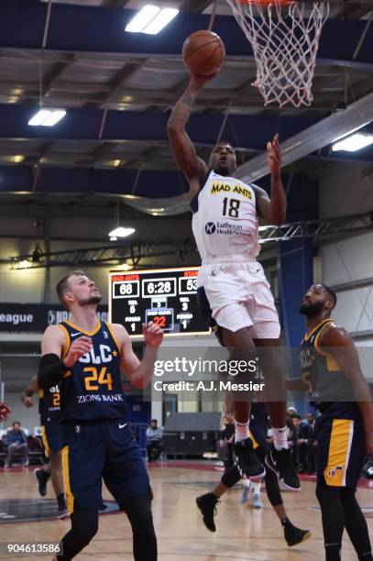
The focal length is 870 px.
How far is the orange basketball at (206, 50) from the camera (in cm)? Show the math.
Endpoints: (203, 29), (203, 77)
Real span ≈ 31.1 cm
Apparent span = 77 - 29 = 48 px
Distance from the camera = focal length × real span / apparent span = 870 × 31.1 / 48 = 563.7 cm
